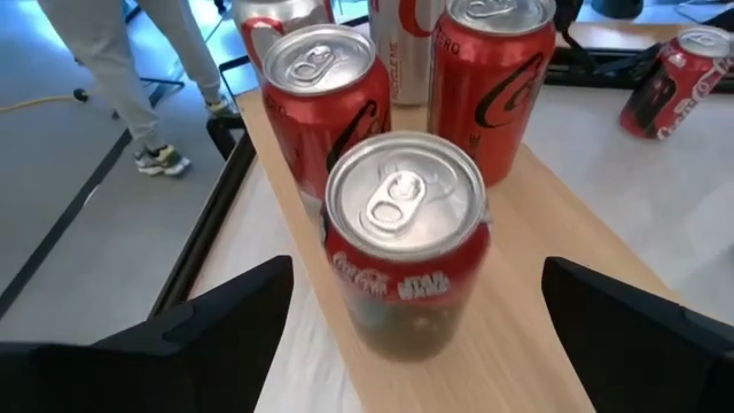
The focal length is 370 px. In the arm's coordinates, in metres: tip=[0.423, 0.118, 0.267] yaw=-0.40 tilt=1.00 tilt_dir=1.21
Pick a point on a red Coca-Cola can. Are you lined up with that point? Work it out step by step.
Red Coca-Cola can: at (404, 241)
Going straight down, the gripper lands at: (404, 293)
Offset right in the image ~ 0.000 m
Offset up in the image ~ 0.012 m
Image right, in the arm's axes = (cos(yaw), sin(yaw)) = (cos(-0.40), sin(-0.40)) = (0.921, -0.389)
Image up, in the arm's axes = (-sin(yaw), cos(yaw)) = (0.389, 0.921)
Move = offset right * image right + offset up * image up = 0.000 * (0.921, -0.389) + 0.012 * (0.389, 0.921) = (0.005, 0.011) m
Target = tip + move = (0.423, 0.118) + (0.005, 0.011) = (0.428, 0.129) m
Length of the move = sqrt(0.005**2 + 0.011**2) = 0.012 m
Lined up (within 0.02 m)? 0.012 < 0.02, so yes
